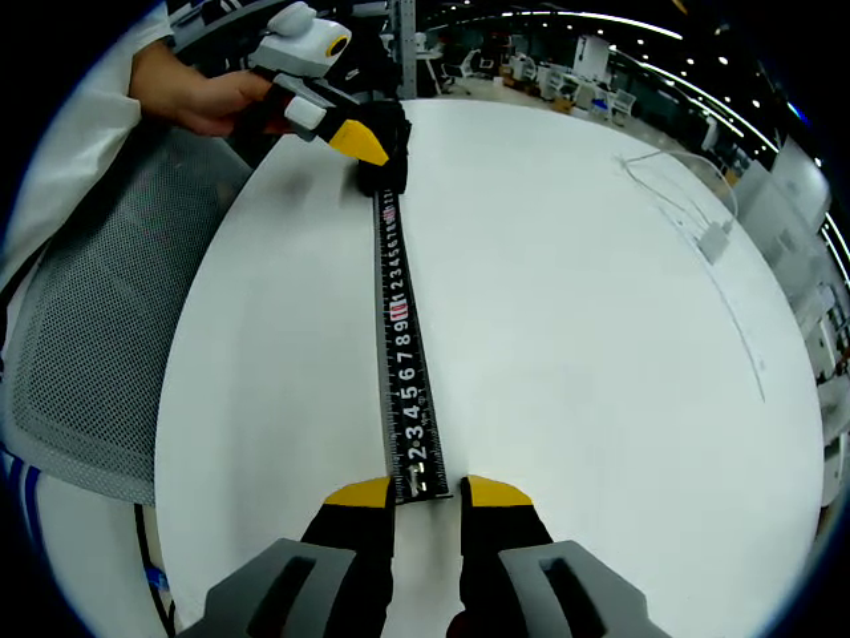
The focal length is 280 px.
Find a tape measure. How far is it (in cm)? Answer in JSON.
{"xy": [415, 452], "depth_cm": 12.1}
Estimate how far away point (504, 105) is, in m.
0.445
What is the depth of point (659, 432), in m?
0.135
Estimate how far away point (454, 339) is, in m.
0.164
